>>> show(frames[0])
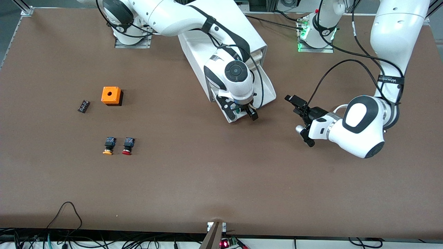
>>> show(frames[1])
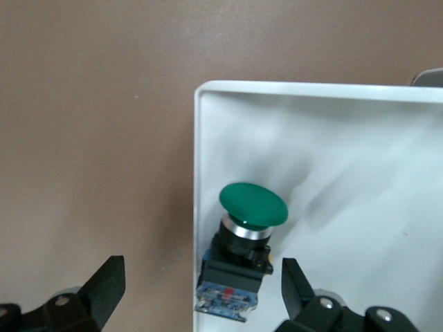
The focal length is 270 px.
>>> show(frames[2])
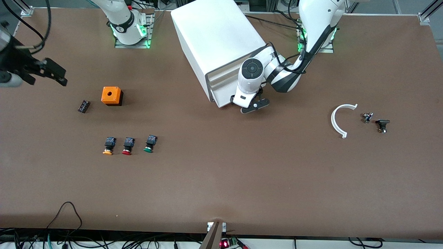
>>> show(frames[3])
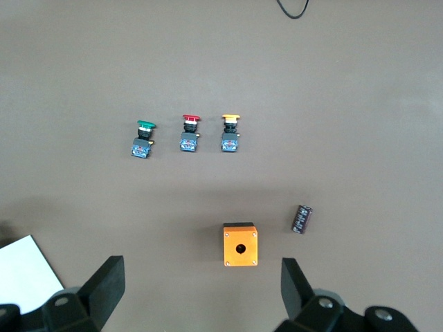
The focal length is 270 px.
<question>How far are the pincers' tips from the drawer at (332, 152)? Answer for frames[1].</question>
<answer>Approximately 0.100 metres</answer>
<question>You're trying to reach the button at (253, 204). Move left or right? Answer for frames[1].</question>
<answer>Right</answer>
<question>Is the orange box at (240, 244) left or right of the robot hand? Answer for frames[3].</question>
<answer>Right</answer>
